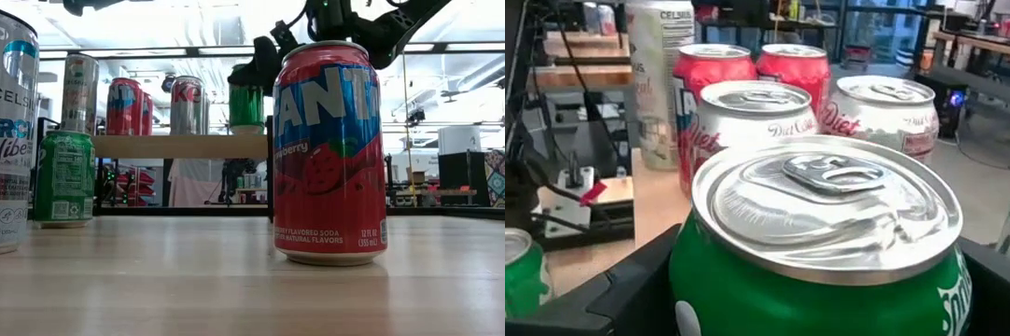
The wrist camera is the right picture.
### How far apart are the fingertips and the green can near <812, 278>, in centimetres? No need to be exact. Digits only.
5

